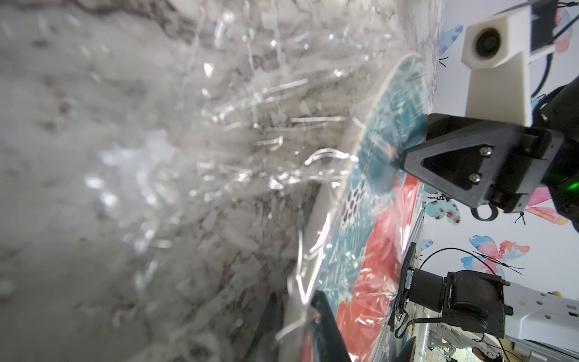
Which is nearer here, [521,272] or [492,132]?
[492,132]

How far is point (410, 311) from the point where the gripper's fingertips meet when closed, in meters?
0.408

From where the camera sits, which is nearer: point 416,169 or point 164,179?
point 164,179

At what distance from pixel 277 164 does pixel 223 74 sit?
1.52 inches

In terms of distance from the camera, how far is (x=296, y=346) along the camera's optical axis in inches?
2.59

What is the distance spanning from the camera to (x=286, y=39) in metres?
0.086

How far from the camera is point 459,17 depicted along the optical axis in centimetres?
49.9

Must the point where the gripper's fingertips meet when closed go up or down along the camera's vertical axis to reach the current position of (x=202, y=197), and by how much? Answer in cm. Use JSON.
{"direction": "up", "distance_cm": 4.7}

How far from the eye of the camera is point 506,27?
134 mm

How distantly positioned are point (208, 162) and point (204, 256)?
0.030 metres

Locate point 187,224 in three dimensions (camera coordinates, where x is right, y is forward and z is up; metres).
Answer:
(-0.032, 0.063, -0.012)

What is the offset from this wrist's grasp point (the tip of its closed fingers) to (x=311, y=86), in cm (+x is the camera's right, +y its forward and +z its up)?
(1.0, 0.8, 9.7)

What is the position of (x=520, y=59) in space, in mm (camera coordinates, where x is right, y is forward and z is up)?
(155, 137, 80)

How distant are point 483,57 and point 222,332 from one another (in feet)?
0.764

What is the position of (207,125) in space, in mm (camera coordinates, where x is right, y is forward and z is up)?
(-27, 63, 17)

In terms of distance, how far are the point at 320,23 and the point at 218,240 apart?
4.25 inches

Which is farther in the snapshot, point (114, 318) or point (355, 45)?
point (355, 45)

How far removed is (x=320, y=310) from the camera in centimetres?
7.3

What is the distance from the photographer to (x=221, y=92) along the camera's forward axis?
6.6 centimetres

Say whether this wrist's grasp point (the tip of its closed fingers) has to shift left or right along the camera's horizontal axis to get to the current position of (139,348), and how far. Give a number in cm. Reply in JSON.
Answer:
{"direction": "left", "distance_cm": 4.3}

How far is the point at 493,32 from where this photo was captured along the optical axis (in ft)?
0.465

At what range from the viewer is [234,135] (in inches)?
2.82

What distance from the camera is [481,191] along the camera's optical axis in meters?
0.149

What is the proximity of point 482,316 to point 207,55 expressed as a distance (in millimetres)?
461

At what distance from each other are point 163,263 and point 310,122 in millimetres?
84

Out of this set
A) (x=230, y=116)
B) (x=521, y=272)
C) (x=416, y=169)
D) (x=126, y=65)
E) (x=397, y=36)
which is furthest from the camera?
(x=521, y=272)

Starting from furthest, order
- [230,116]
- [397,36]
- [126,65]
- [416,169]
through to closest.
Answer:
[397,36]
[416,169]
[230,116]
[126,65]
